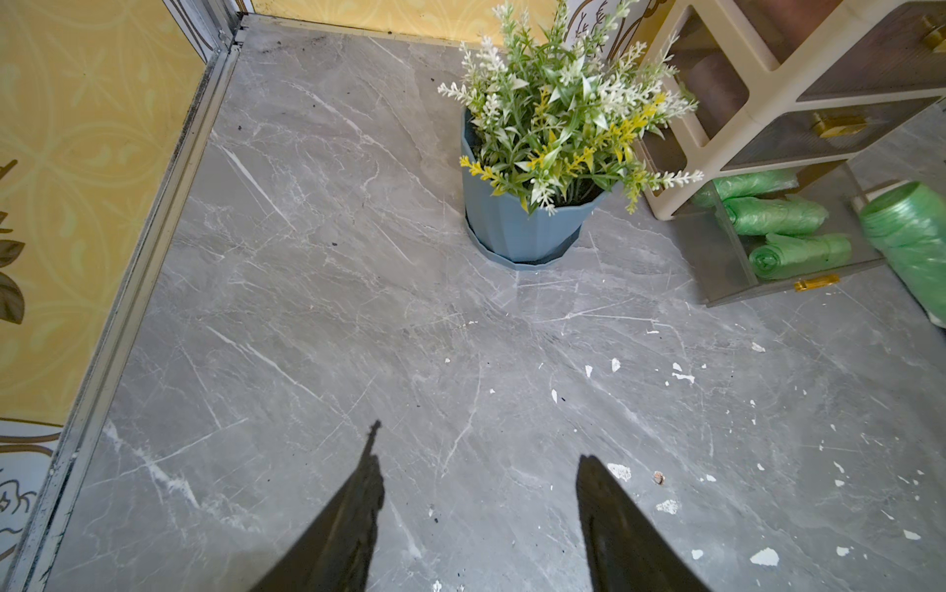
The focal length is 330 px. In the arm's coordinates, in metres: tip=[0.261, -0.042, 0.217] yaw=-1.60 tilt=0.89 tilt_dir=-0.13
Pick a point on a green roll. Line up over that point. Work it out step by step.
Green roll: pixel (790, 255)
Going straight down, the gripper lands at: (446, 451)
Offset right in the image ≈ 0.351 m
Offset up in the image ≈ 0.174 m
Image right, in the arm's axes = (cos(yaw), sin(yaw)) = (cos(-1.60), sin(-1.60)) = (-0.029, -1.000)
Image up, in the arm's axes = (-sin(yaw), cos(yaw)) = (1.000, -0.029)
Move = offset right * image right + offset up * image up = 0.351 * (-0.029, -1.000) + 0.174 * (1.000, -0.029) = (0.164, -0.356) m
Goal = tip + move = (0.261, -0.042) + (0.164, -0.356) = (0.425, -0.398) m
Distance to move = sqrt(0.164^2 + (-0.356)^2) = 0.392 m
Already lined up (within 0.02 m)? 0.392 >= 0.02, so no
